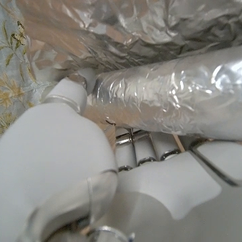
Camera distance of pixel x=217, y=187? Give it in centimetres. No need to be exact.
5 centimetres

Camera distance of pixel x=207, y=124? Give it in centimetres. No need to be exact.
6 centimetres

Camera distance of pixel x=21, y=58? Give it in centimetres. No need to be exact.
55 centimetres

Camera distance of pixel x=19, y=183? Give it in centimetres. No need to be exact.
4 centimetres

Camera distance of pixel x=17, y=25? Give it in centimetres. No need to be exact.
57 centimetres

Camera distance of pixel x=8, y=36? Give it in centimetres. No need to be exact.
52 centimetres

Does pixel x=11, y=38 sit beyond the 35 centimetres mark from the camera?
yes

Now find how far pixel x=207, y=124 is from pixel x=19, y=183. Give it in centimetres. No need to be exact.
7 centimetres

